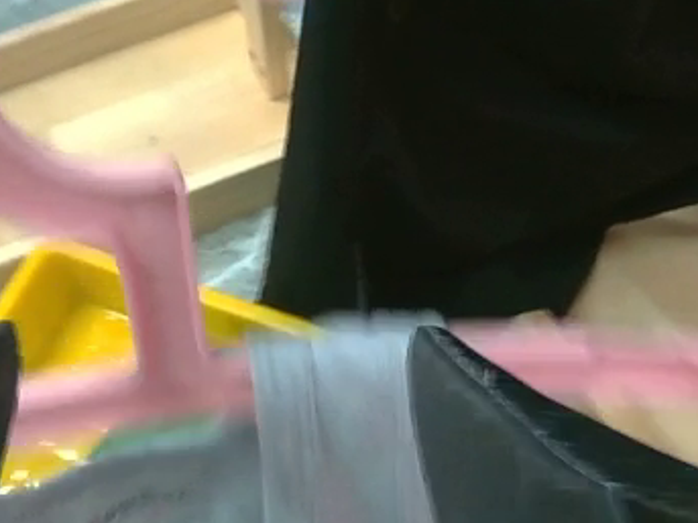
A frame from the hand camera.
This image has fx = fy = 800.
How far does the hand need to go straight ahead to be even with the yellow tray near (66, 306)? 254 mm
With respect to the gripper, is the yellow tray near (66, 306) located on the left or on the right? Left
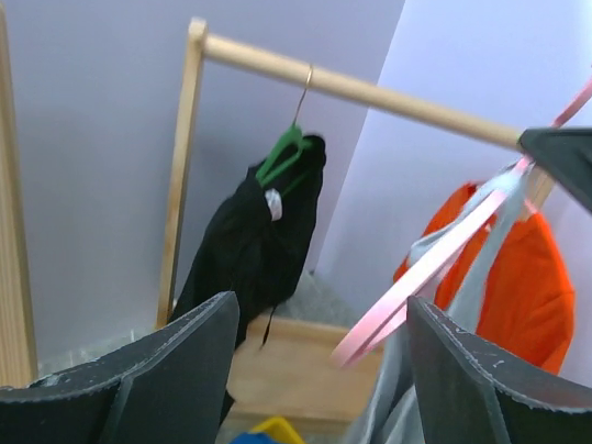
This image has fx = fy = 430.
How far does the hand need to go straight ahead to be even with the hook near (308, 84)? 415 mm
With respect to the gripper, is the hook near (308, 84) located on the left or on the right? Left
